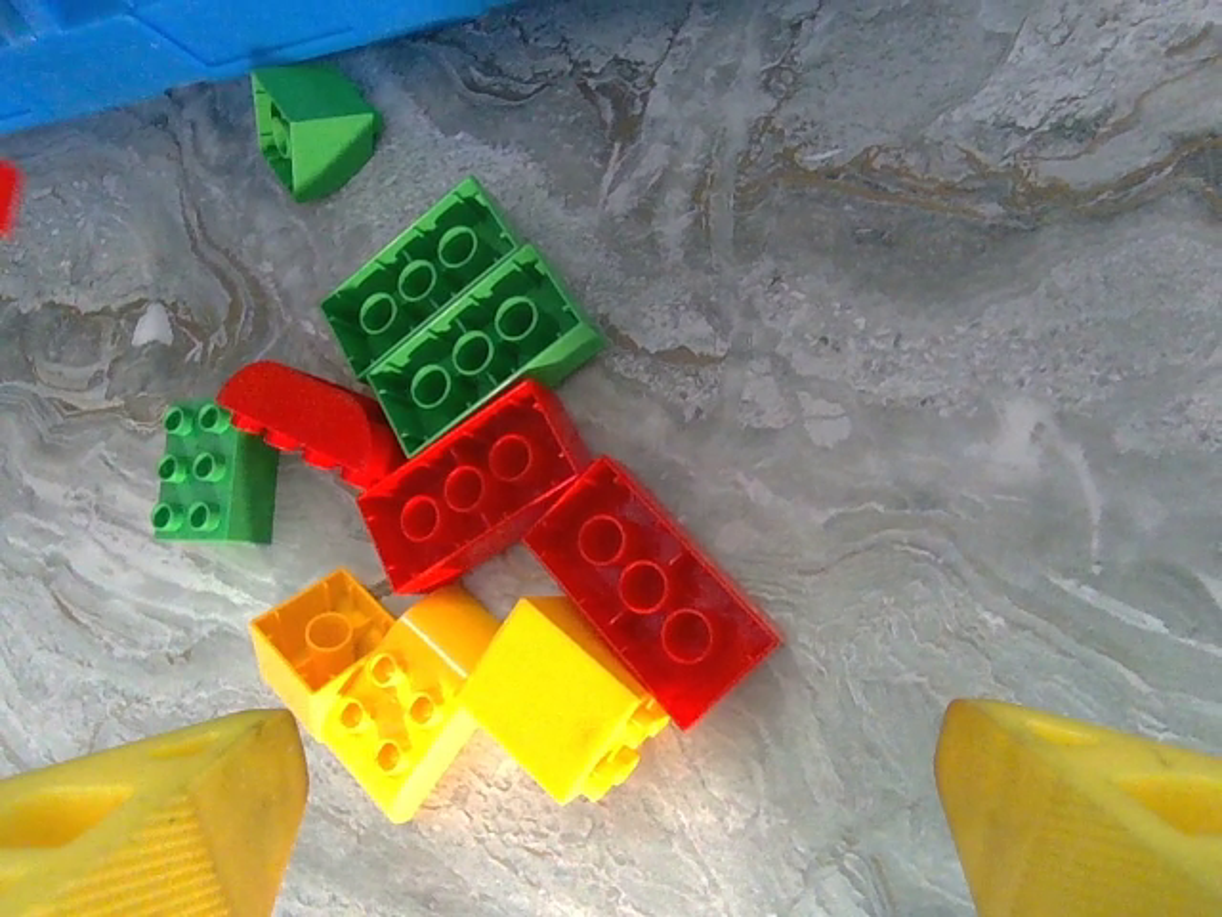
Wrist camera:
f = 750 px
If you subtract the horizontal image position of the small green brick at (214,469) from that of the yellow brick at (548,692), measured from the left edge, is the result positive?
yes
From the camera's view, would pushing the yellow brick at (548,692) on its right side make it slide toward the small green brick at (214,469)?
yes
